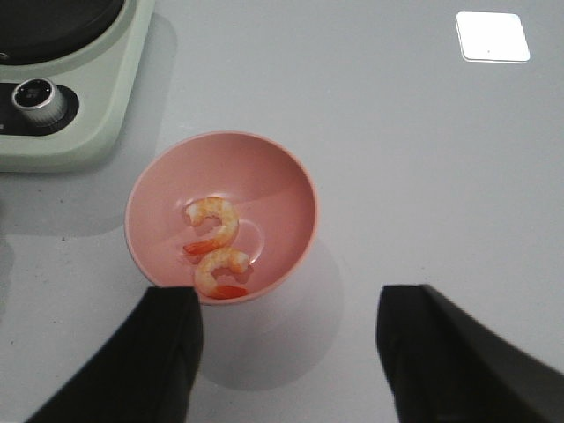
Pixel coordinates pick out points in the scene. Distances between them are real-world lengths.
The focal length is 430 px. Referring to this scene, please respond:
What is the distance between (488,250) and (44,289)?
1.145 feet

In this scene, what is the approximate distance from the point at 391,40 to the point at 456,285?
0.873 feet

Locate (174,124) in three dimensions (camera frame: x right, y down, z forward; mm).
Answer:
(-99, -72, 410)

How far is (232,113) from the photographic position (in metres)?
0.42

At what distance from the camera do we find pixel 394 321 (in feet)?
0.32

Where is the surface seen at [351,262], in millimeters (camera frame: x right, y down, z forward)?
(57, 49, 345)

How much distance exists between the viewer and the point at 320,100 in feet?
1.39

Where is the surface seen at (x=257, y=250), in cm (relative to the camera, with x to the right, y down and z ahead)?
(-1.7, 3.9, 33.7)

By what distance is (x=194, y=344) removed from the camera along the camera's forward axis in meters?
0.10

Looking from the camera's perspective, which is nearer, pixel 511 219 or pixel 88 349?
pixel 88 349

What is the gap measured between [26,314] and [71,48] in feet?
0.71

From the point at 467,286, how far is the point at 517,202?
0.304 feet

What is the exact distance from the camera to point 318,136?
15.87 inches

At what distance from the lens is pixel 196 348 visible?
4.10 inches

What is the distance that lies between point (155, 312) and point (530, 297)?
32.6 cm

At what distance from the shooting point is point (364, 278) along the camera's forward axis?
33.9 centimetres

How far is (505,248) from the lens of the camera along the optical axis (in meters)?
0.35

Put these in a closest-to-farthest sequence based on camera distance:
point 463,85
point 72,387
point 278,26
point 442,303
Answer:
point 72,387 → point 442,303 → point 463,85 → point 278,26

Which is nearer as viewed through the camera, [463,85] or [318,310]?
[318,310]

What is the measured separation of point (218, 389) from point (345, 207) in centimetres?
17.3

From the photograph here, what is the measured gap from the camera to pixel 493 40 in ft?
1.51

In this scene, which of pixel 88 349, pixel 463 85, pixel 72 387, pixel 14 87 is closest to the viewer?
pixel 72 387

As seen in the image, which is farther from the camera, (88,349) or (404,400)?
(88,349)
